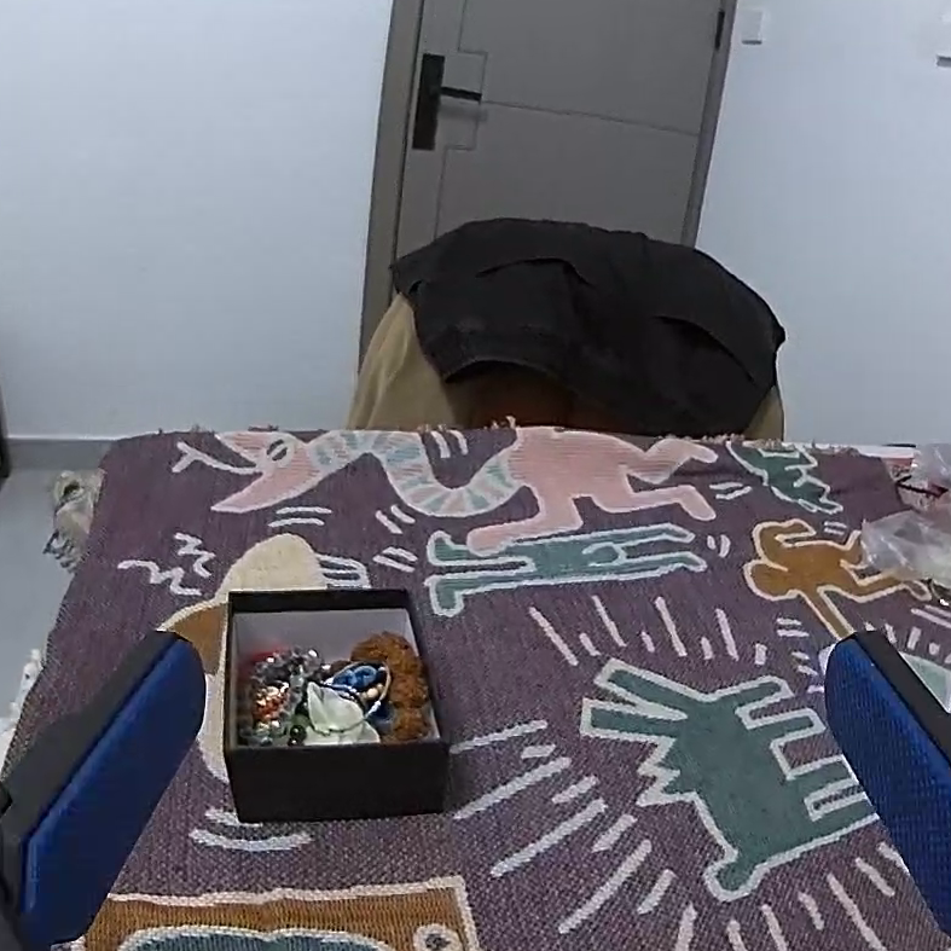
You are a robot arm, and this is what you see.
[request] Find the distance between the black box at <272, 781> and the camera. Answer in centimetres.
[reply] 29.9 centimetres
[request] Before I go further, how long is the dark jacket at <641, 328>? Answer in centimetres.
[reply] 48.4 centimetres
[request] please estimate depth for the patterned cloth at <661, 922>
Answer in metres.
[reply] 0.289 metres
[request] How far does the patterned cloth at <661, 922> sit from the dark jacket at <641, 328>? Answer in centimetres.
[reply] 69.3 centimetres
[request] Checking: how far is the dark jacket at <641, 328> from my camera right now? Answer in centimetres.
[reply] 88.2 centimetres
